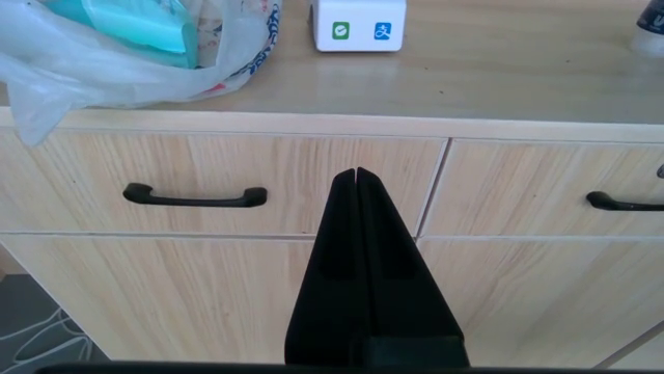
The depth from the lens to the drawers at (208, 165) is 31.2 cm.
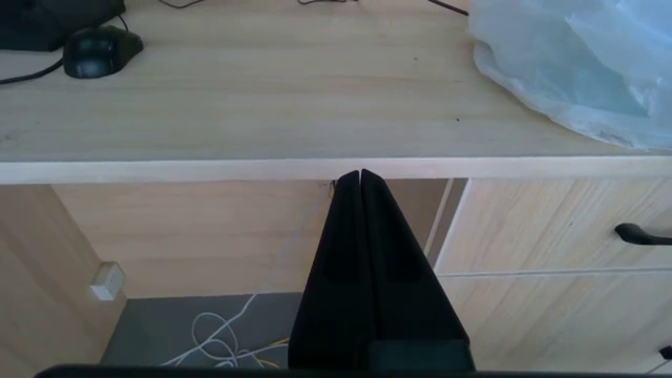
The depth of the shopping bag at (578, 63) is 29.0 cm.
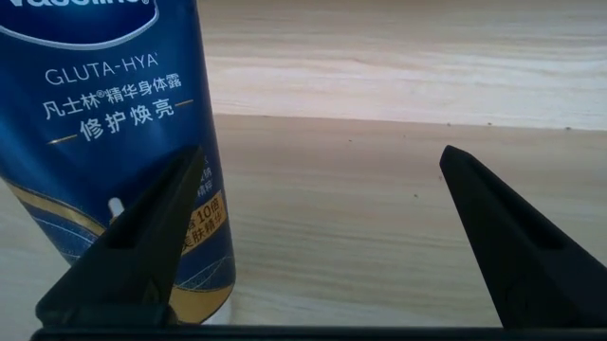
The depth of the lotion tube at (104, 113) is 9.6 cm.
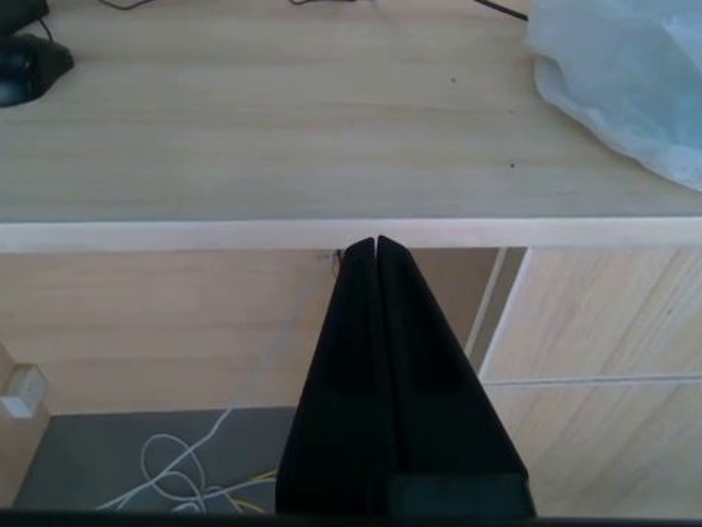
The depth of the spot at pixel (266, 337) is 108.7 cm.
